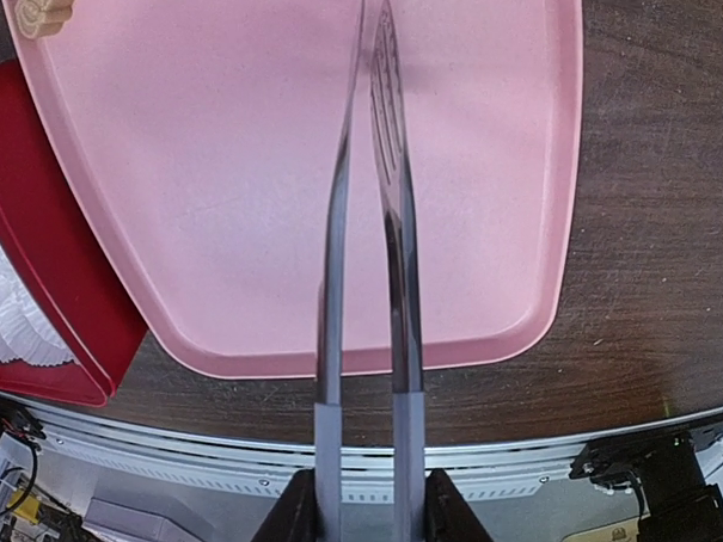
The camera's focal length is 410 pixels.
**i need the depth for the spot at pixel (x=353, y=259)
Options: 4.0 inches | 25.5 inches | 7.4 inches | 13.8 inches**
7.4 inches

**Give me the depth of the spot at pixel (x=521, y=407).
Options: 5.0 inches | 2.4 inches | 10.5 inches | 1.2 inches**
10.5 inches

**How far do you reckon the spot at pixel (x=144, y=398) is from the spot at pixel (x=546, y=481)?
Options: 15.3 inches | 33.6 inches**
15.3 inches

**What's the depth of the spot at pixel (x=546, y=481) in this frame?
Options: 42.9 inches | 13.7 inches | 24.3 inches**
13.7 inches

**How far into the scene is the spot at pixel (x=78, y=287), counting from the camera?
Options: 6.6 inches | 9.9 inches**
6.6 inches

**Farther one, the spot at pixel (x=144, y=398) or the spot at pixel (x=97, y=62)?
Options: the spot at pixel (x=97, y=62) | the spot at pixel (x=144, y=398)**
the spot at pixel (x=144, y=398)

